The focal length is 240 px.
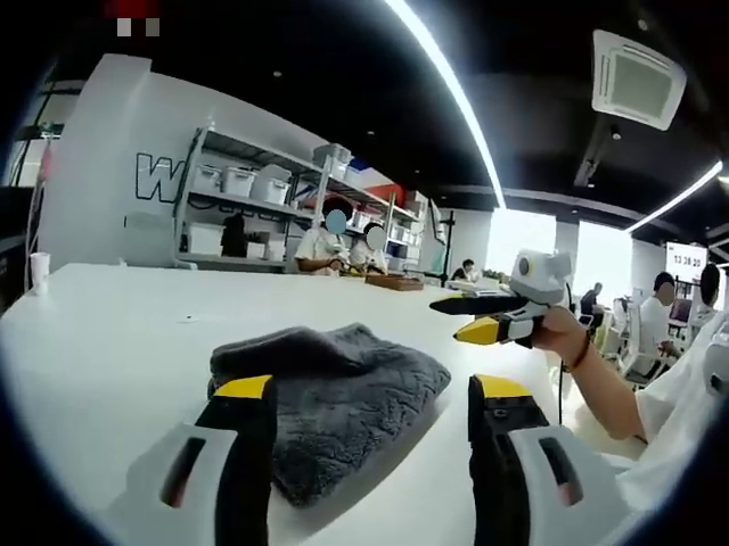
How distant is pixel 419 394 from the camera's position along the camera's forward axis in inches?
7.55

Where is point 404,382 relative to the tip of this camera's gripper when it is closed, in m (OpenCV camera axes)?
(0.035, 0.048, 0.078)

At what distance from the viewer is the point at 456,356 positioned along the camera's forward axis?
15.88 inches

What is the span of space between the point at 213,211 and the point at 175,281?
2161 millimetres

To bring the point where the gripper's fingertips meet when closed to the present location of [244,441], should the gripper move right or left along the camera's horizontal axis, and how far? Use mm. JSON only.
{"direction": "left", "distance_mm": 39}

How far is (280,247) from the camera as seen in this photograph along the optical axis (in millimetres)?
2701

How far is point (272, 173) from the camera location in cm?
214.0

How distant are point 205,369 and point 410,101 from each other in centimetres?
312.0

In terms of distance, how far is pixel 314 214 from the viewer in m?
2.649

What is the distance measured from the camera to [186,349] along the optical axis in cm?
24.7

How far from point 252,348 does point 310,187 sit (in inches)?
130.89

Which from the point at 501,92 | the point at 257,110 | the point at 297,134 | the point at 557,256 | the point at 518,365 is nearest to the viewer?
the point at 557,256

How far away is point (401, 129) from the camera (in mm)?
2980

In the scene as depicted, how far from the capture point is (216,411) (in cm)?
6.8

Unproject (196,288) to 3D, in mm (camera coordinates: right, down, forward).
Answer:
(-493, 40, 563)

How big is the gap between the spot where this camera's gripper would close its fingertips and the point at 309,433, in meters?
0.061

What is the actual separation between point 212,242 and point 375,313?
2.053 m

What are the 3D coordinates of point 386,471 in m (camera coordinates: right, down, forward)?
(0.014, 0.151, 0.139)

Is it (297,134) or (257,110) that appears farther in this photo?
(297,134)

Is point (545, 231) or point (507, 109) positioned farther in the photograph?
point (545, 231)

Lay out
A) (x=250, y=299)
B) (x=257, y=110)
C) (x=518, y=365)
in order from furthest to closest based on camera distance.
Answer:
(x=257, y=110) > (x=250, y=299) > (x=518, y=365)

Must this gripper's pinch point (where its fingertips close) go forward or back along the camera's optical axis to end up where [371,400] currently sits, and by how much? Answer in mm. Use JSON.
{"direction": "forward", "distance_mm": 47}

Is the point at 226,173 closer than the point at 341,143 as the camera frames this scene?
Yes

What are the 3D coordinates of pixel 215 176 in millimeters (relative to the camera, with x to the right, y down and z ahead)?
(-1448, -923, 1816)

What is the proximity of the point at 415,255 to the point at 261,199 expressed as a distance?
323.3cm

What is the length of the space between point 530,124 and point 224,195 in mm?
3654

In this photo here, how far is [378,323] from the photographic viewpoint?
1.847 feet
